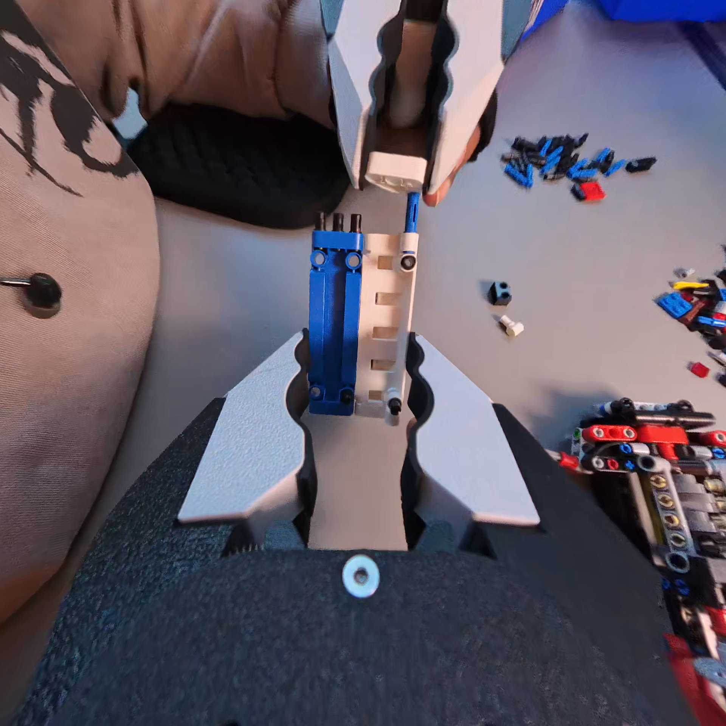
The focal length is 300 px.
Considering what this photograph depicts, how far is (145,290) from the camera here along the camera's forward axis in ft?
0.681

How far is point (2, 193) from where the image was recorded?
0.467 feet

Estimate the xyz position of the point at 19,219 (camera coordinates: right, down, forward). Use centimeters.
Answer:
(-16.6, -6.9, 14.7)

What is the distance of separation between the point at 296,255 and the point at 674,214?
0.320 meters

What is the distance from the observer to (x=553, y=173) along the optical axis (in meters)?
0.270

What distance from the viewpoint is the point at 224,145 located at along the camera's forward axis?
9.86 inches

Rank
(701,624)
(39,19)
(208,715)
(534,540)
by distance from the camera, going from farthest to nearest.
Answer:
(39,19) > (701,624) > (534,540) > (208,715)

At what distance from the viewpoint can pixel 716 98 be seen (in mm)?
325

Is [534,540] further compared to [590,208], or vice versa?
[590,208]

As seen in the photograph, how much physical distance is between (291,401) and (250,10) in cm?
29.0

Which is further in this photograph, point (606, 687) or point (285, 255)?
point (285, 255)

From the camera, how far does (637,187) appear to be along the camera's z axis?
0.271 meters

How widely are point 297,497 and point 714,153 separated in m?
0.473

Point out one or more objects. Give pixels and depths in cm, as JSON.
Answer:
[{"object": "blue-and-white panel assembly", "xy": [359, 326], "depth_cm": 14.2}]

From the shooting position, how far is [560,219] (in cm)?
25.5

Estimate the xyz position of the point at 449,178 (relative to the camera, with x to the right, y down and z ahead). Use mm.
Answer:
(40, -86, 142)

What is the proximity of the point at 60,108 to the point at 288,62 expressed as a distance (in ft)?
0.495

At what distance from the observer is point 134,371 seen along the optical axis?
0.191 meters
